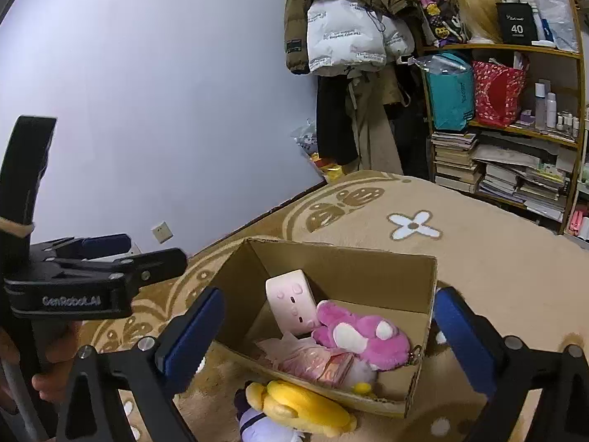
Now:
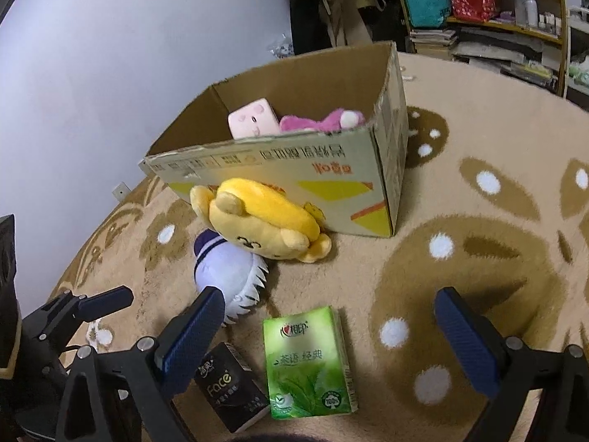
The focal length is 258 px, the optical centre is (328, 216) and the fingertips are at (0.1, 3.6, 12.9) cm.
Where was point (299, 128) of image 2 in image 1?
[336, 322]
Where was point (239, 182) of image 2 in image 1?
[291, 393]
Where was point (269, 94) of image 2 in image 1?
[306, 265]
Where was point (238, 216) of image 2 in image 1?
[290, 417]
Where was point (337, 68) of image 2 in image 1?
[378, 265]
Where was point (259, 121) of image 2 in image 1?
[298, 303]
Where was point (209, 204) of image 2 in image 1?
[264, 401]
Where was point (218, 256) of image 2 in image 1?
[266, 428]
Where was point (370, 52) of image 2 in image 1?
[413, 262]
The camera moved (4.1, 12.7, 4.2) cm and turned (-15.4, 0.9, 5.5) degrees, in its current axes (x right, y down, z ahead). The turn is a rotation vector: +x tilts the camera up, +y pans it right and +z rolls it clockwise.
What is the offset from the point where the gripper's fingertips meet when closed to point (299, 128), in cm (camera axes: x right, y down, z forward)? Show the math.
Match in image 1: (336, 322)
Lens distortion: too large to triangulate
Depth: about 24.8 cm
Right of the camera: about -2.9 cm
Down from the camera: about -8.8 cm
From the fingertips = (right, down, depth) - fingertips = (-2.9, -8.8, 24.8) - (0.1, 3.6, 12.9) = (-3.0, -12.4, 11.9) cm
Between the fingers? no
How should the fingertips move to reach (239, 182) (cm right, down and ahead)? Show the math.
Match in image 1: (291, 393)
Lens distortion: too large to triangulate
Depth: about 17.5 cm
Right of the camera: about -6.4 cm
Down from the camera: about -2.4 cm
From the fingertips = (right, down, depth) - fingertips = (-6.4, -2.4, 17.5) - (0.1, 3.6, 12.9) = (-6.5, -6.0, 4.6) cm
Between the fingers? no
